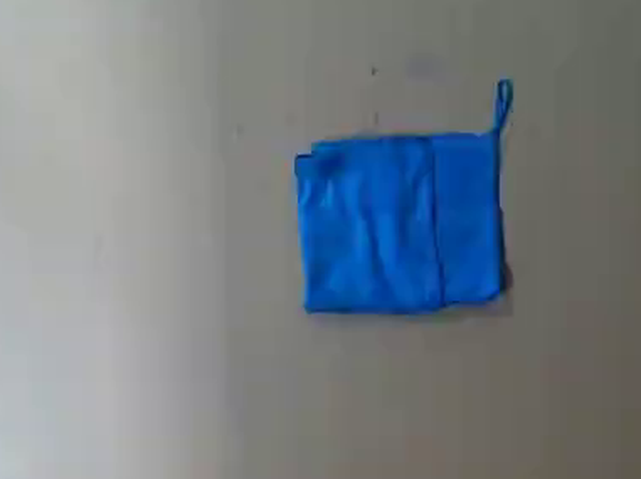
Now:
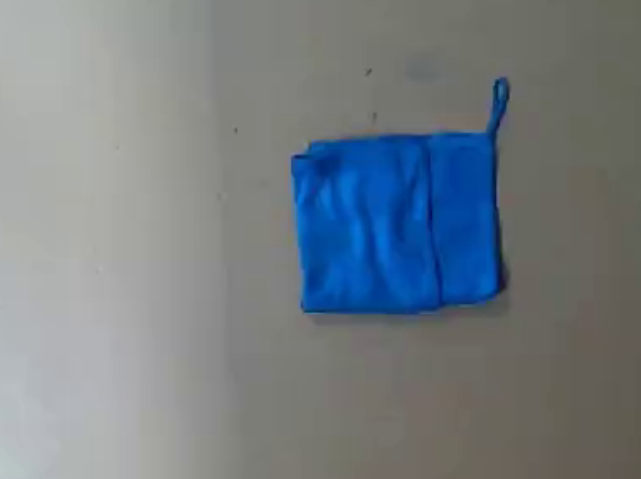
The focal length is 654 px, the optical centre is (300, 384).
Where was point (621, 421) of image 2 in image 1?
[623, 422]
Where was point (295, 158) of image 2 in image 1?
[298, 158]
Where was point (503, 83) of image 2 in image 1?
[507, 84]
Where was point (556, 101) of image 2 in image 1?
[558, 103]
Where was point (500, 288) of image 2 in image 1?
[502, 288]
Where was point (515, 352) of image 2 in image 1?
[517, 352]
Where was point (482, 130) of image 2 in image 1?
[485, 131]
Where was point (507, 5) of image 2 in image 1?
[510, 7]
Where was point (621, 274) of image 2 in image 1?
[623, 276]
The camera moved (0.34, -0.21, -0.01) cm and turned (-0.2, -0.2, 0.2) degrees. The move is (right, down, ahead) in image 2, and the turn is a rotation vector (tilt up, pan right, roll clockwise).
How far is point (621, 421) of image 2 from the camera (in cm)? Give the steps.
Match in image 1: (623, 422)
Lens distortion: small
With the camera's turn undone = (623, 422) rotated by (0.2, 0.2, -0.2) degrees = (626, 419)
Shift in x = 626 - 621 = 5 px, too small to triangulate
Estimated depth ~ 58.6 cm
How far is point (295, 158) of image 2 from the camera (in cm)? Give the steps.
Match in image 1: (298, 158)
Lens distortion: small
With the camera's turn undone = (298, 158) rotated by (0.2, 0.2, -0.2) degrees = (299, 155)
Shift in x = 299 - 295 = 4 px, too small to triangulate
Estimated depth ~ 55.1 cm
